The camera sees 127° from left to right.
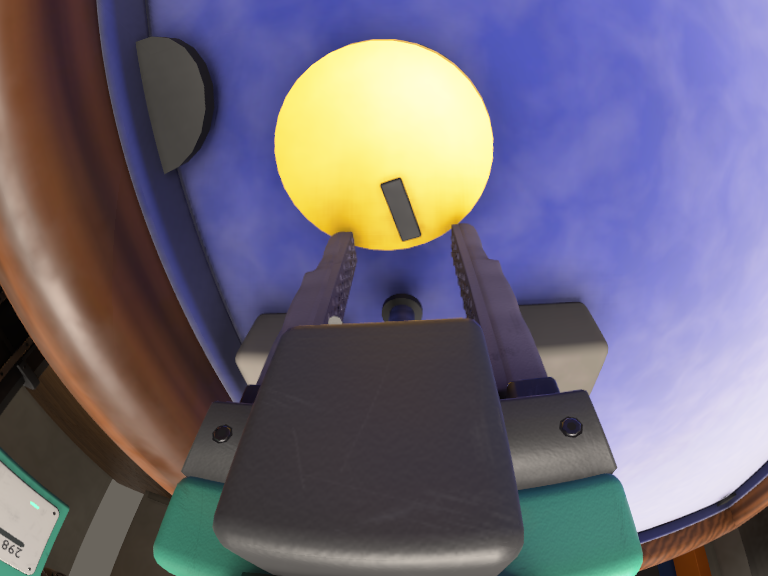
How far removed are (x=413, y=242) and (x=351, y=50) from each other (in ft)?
0.31

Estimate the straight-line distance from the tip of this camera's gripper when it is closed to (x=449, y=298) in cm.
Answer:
8.3

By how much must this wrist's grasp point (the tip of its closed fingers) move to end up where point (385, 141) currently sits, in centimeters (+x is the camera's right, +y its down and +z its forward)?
(-0.9, -4.1, -2.8)

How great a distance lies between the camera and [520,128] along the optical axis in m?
0.17

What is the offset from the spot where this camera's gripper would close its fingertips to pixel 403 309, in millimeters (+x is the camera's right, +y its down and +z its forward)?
(3, 35, 42)

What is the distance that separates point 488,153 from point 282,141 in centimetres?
9.3

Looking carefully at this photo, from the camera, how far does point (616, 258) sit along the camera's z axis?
205mm

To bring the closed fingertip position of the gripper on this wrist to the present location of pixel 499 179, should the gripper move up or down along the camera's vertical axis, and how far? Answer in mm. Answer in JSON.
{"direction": "up", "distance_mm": 41}

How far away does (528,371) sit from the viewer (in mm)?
79

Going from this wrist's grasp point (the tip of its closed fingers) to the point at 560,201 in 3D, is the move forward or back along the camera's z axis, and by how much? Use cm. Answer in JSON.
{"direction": "forward", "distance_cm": 2.2}

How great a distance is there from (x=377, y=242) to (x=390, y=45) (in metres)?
0.09

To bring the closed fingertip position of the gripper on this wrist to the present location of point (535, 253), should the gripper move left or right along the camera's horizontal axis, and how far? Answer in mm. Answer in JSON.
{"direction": "right", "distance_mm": 90}

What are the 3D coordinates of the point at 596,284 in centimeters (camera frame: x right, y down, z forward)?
(15.4, -0.3, 21.8)

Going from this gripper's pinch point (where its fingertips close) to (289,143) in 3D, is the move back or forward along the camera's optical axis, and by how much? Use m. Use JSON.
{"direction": "back", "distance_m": 0.024}

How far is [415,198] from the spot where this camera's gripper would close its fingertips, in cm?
2.4

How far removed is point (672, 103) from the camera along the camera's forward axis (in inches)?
5.52

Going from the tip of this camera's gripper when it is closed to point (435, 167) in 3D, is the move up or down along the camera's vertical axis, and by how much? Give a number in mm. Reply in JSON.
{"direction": "up", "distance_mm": 30}

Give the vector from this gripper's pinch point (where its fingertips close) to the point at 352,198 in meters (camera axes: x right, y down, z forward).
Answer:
(-0.024, -0.019, -0.012)

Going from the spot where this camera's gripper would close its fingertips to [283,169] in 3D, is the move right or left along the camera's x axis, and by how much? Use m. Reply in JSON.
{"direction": "left", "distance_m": 0.057}

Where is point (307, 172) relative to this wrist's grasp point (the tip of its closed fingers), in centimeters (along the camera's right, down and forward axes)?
(-4.4, -3.1, -1.8)
